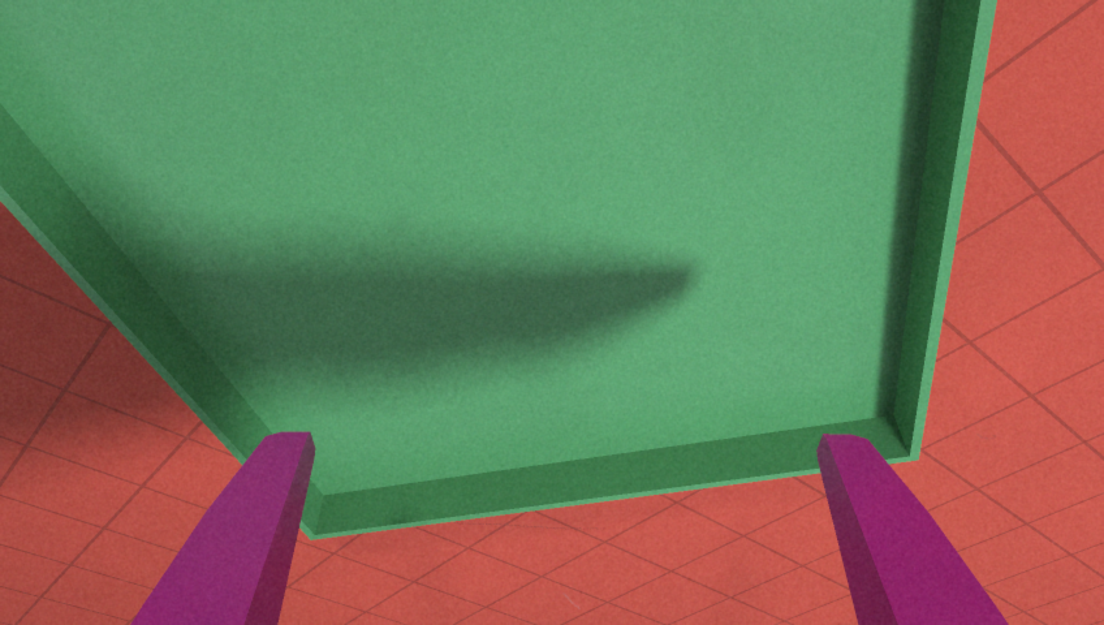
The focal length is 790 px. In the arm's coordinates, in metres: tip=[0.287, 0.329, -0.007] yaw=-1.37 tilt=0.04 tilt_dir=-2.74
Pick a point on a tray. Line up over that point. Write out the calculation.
Tray: at (508, 229)
Spot straight below the gripper: (561, 254)
Gap right in the image ≈ -0.010 m
Gap up in the image ≈ 0.006 m
Image right, in the arm's axes = (cos(yaw), sin(yaw)) = (cos(-1.37), sin(-1.37)) = (0.199, -0.980)
Image up, in the arm's axes = (-sin(yaw), cos(yaw)) = (0.980, 0.199)
Move = gap right · image right + gap up · image up = -0.010 · (0.199, -0.980) + 0.006 · (0.980, 0.199) = (0.004, 0.011) m
Target = tip + move = (0.287, 0.329) + (0.004, 0.011) = (0.291, 0.340) m
Distance to move = √(0.004² + 0.011²) = 0.012 m
Lined up already (within 0.02 m)? 0.012 < 0.02, so yes
